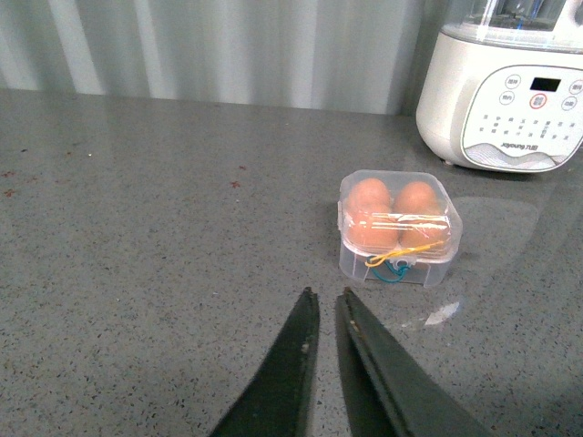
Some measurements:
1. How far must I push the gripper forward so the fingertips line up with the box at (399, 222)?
7.0 inches
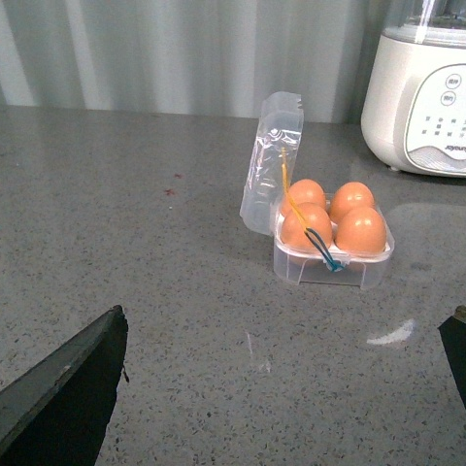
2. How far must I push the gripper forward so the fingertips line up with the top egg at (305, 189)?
9.5 inches
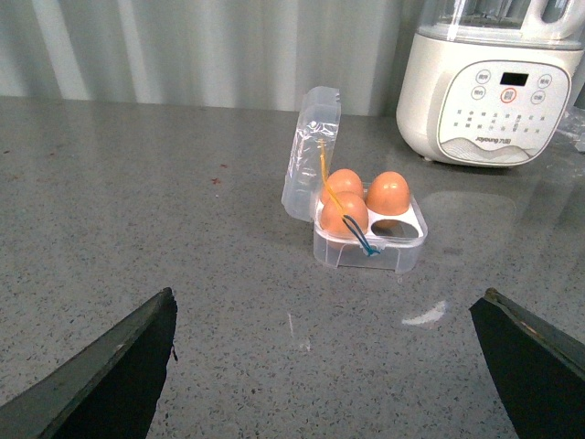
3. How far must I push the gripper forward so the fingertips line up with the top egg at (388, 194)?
9.0 inches
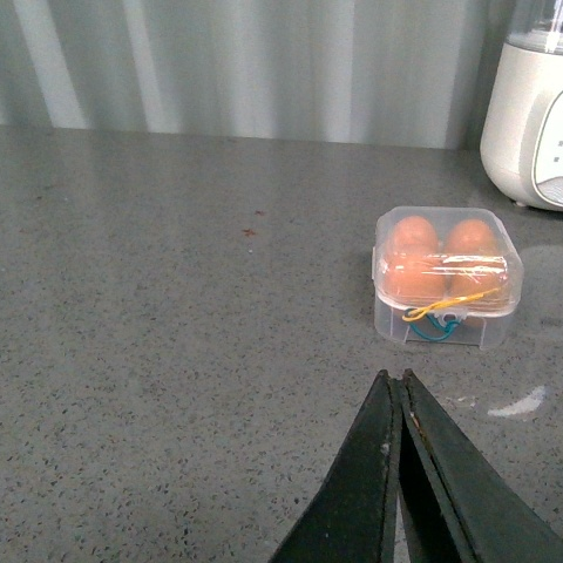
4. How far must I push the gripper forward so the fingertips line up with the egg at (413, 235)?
9.3 inches
